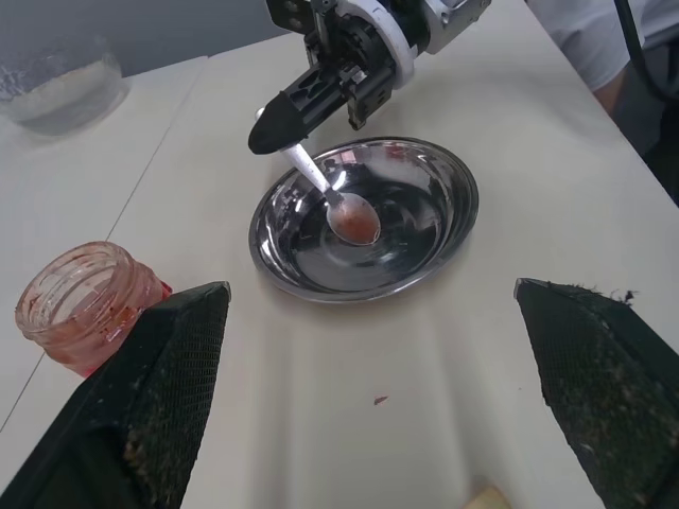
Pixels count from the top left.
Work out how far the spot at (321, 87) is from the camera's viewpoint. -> approx. 0.262 meters
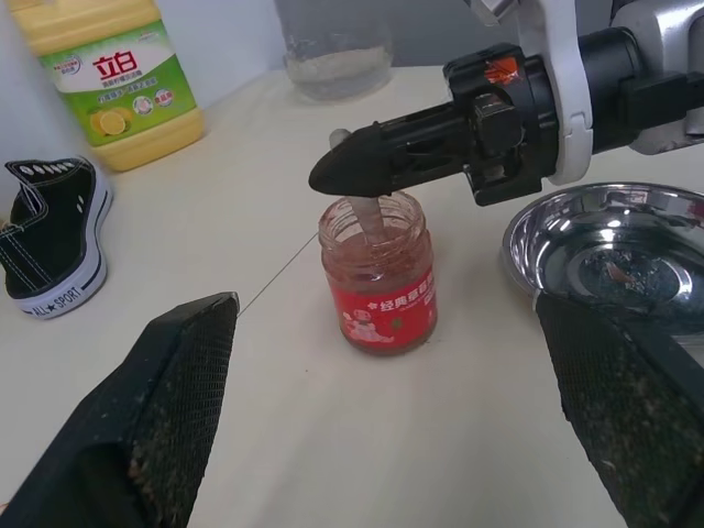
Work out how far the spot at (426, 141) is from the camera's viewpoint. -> approx. 0.180 meters
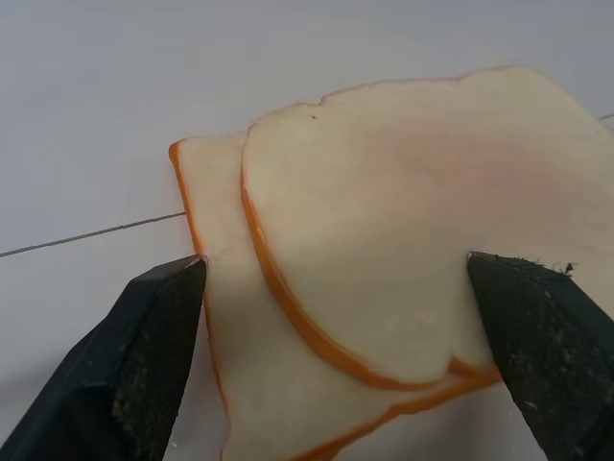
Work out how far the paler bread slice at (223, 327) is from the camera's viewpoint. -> approx. 0.094 meters
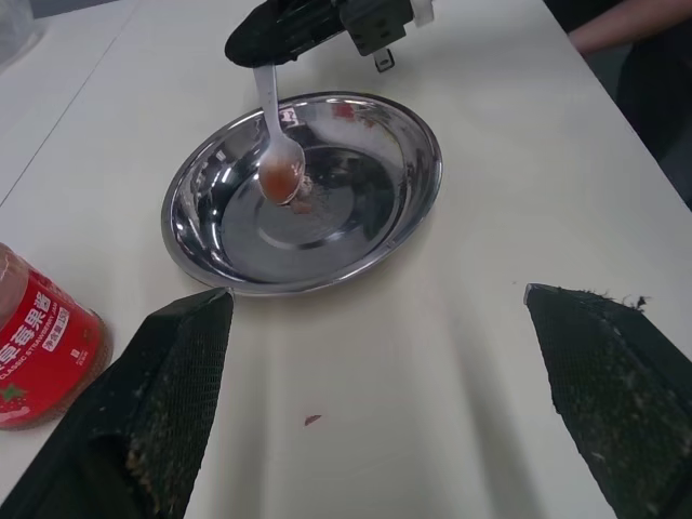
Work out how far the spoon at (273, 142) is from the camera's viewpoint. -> approx. 0.225 meters
